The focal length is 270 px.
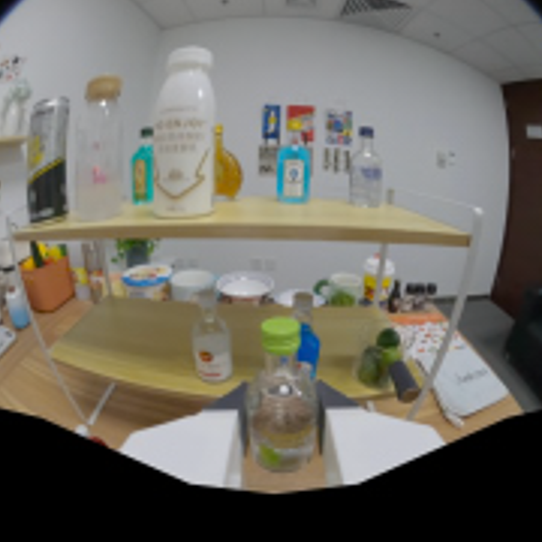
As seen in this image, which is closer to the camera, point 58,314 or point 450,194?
point 58,314

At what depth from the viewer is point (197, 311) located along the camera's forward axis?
39.2 cm

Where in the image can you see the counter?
(492,414)

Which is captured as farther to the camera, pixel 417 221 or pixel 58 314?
pixel 58 314

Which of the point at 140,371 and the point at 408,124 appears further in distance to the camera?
the point at 408,124

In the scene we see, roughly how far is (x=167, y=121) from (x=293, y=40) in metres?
2.172

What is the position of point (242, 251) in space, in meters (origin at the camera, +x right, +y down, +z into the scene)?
(-0.229, -0.155, 2.096)

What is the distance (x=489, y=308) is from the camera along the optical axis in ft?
6.704

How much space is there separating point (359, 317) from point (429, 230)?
23.0 cm

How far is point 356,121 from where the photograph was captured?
171.3 cm

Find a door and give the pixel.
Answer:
(534, 191)

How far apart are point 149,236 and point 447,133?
2508 millimetres

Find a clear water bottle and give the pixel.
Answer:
[365, 170]

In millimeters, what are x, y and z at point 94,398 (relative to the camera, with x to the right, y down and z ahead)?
(-326, 243, 361)

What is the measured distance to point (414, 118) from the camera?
166.5 cm

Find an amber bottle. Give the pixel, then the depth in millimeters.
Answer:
[227, 167], 285 millimeters

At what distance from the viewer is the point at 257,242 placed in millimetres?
2068

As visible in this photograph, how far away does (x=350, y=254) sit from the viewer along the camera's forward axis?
2.089 meters

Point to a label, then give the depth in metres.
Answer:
(212, 362), 0.240 metres

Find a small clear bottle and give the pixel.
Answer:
[284,408]

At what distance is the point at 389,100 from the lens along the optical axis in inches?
64.01

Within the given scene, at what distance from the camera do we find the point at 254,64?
5.128 ft

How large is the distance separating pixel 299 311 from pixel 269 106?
1.928 meters
